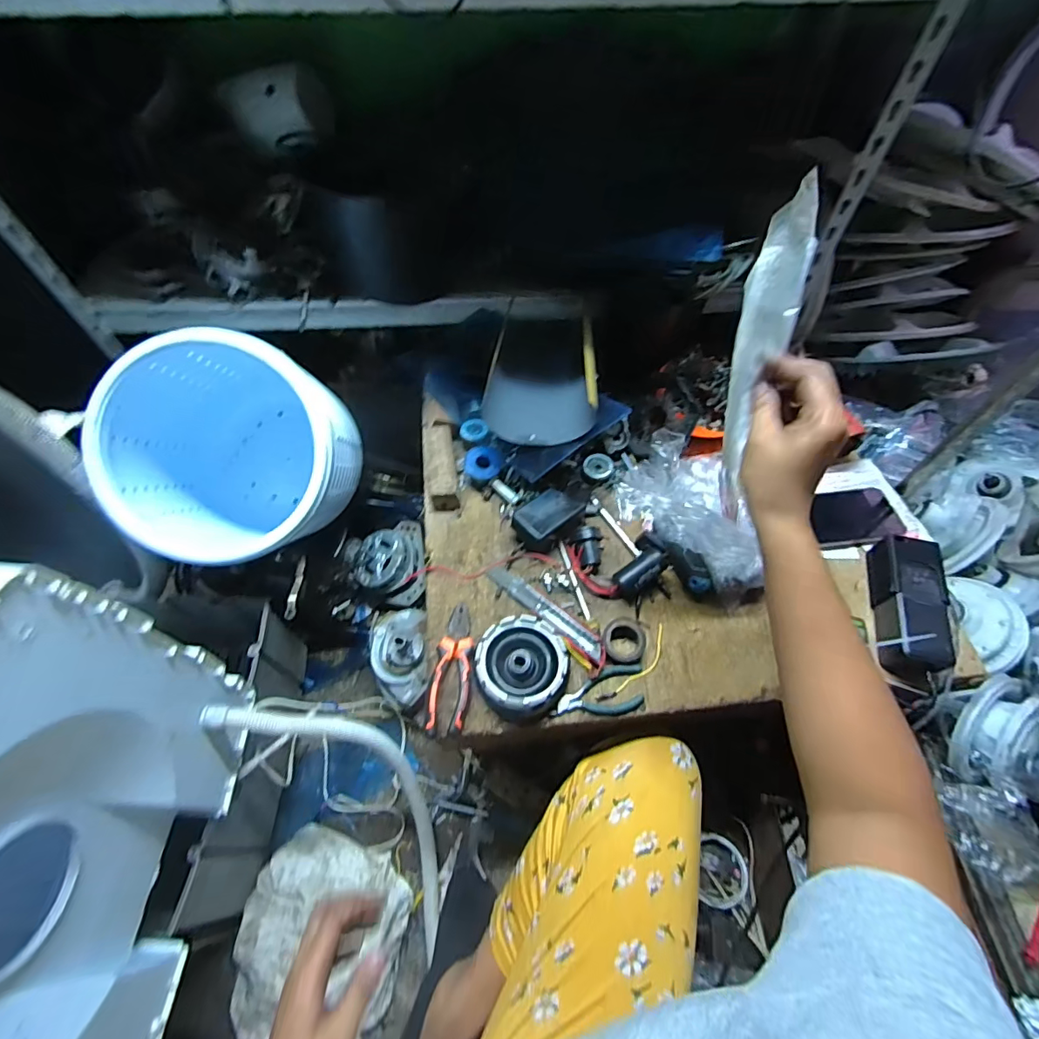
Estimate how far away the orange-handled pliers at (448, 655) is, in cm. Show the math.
Edge pixels: (466, 607), (449, 729)
Physical span across the line of sight ~ 14.3 cm
Span in pixels = sqrt((466 - 449)**2 + (729 - 607)**2) = 123 px
Focal length ~ 500 px
Depth = focal length * physical span / span in pixels = 500 * 14.3 / 123 = 58.1 cm
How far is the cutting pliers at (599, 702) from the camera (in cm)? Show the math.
Edge pixels: (556, 705), (644, 702)
Physical span across the line of sight ~ 9.9 cm
Span in pixels = sqrt((644 - 556)**2 + (705 - 702)**2) = 88 px
Depth = focal length * physical span / span in pixels = 500 * 9.9 / 88 = 56.2 cm
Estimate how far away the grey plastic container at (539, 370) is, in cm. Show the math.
Edge pixels: (539, 319), (539, 447)
Physical span across the line of sight ~ 17.4 cm
Span in pixels = 447 - 319 = 128 px
Depth = focal length * physical span / span in pixels = 500 * 17.4 / 128 = 68.0 cm
